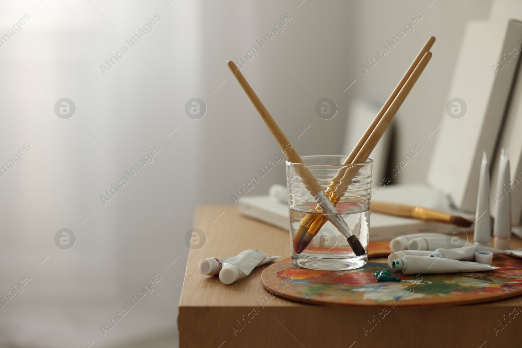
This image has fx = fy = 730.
Question: Estimate the true distance between the paint tube near column 436, row 265 and the spot at pixel column 233, row 268. Tell me briefly.
Answer: roughly 153 mm

Question: How far off is the paintbrush near column 363, row 146 from whoever took this picture? Tell me briefly.
Answer: Somewhere near 566 mm.

Question: Along the viewing direction, how far away is the metal ferrule near column 334, row 215? Tell me briefly.
Answer: 548 mm from the camera.

Question: How far from the crossed paintbrush near column 353, row 158 is the wooden brush handle near column 380, row 113? Tell me briefly.
Answer: Around 42 mm, point to point.

Question: How much distance separates the camera from the crossed paintbrush near column 353, row 158? Answer in a sentence.
Answer: Its depth is about 575 mm.

Question: Camera-to-wooden brush handle near column 380, row 113 range? Tell me briefly.
Answer: Estimated at 578 mm.

